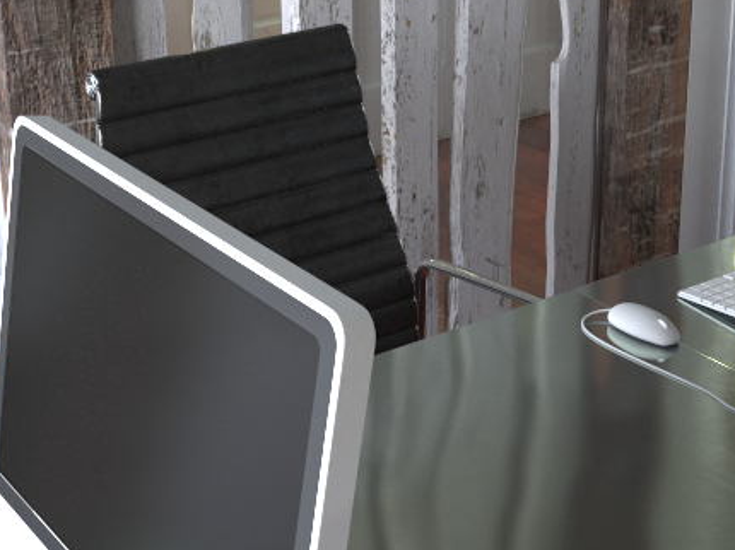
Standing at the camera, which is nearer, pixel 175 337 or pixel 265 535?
pixel 265 535

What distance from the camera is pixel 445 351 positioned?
6.20 ft

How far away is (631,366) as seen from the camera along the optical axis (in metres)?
1.85

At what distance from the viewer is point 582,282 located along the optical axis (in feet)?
10.4

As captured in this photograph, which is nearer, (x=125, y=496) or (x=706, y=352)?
(x=125, y=496)

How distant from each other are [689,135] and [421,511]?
179 cm

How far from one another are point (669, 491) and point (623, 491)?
0.05 meters

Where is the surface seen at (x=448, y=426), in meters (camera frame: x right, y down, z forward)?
(0.09, 0.17, 1.72)

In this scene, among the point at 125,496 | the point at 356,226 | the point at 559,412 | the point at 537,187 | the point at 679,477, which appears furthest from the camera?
the point at 537,187

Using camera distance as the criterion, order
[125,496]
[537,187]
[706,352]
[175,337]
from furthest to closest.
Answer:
[537,187], [706,352], [125,496], [175,337]

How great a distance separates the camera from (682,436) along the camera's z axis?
1.70 m

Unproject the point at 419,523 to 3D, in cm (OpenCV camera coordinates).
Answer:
(5, 25, 155)

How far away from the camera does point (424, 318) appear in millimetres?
2392

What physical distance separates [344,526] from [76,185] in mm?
375

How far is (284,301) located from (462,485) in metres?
0.74

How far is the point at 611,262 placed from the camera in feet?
10.4

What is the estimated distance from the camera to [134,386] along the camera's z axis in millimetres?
1087

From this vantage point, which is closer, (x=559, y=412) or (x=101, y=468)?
(x=101, y=468)

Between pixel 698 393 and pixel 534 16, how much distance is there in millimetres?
3292

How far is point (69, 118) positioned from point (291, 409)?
1.50 meters

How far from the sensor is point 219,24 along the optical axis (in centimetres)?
247

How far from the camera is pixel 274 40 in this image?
2.16 metres

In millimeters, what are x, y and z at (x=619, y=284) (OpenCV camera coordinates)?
(341, 12, 2062)
